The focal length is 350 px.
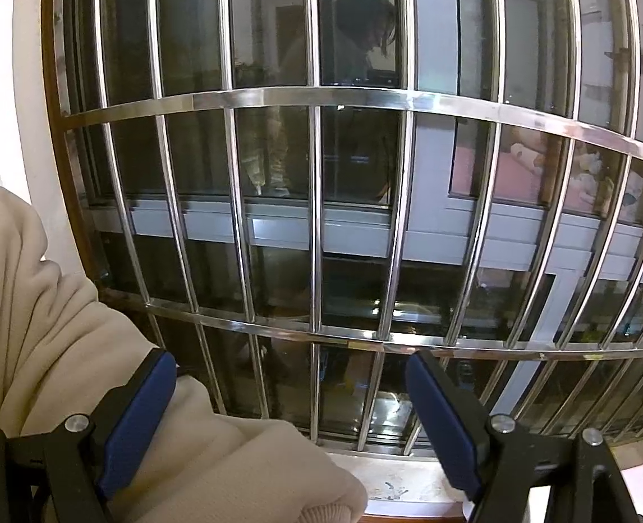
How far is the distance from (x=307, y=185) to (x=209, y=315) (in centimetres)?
27.1

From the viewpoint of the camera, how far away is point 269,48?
318mm

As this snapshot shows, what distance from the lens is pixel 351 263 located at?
0.443m

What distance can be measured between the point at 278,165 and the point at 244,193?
59 mm

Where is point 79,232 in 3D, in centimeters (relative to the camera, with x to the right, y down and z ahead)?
(-38.9, -4.6, 45.4)

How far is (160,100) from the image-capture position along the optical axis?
1.144 ft

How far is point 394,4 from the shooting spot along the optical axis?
27.5cm

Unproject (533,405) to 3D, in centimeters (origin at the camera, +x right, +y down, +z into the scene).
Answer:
(41.5, 27.5, 52.9)

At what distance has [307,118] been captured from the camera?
0.346 meters

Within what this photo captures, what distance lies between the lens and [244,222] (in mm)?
429

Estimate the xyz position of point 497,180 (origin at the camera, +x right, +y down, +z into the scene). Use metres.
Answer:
(0.204, -0.092, 0.350)

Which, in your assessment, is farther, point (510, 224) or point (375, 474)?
point (375, 474)

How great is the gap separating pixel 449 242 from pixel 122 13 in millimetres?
513

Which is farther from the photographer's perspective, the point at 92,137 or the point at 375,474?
the point at 375,474

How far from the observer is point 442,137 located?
0.340 m

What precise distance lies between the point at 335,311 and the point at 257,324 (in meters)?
0.121

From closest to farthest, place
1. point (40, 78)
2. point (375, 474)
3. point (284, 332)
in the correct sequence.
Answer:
1. point (40, 78)
2. point (284, 332)
3. point (375, 474)

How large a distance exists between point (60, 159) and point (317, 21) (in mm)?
409

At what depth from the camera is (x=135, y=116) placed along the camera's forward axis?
0.362 meters

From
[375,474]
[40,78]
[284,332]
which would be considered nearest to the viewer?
[40,78]

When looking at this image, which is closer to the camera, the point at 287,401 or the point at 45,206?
the point at 45,206

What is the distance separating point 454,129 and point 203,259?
383mm

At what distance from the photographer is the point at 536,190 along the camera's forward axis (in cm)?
34.6
